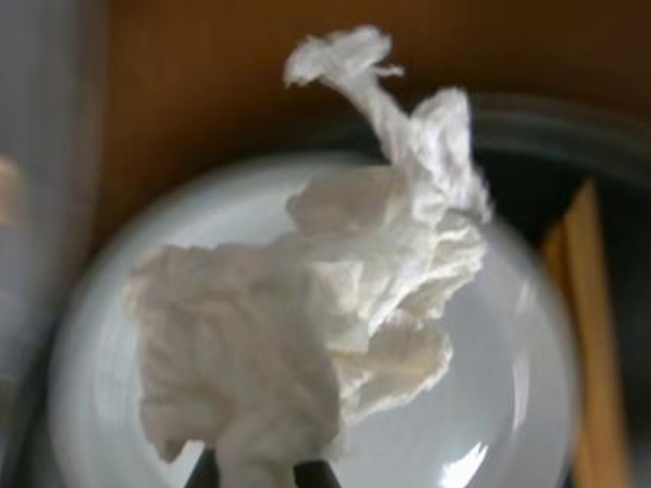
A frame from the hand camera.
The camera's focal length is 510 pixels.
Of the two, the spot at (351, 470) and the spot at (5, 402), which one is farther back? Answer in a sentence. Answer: The spot at (351, 470) is deeper.
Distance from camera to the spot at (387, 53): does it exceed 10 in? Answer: No.
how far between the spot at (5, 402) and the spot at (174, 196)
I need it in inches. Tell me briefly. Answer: About 4.0 in apart.
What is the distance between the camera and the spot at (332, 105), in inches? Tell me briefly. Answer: Maybe 7.4 in.
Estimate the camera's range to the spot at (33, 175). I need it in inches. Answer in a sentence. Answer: It's 6.8 in away.
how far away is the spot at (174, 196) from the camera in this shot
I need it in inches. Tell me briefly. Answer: Roughly 6.7 in from the viewpoint.
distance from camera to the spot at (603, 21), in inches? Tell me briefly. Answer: 7.6 in from the camera.
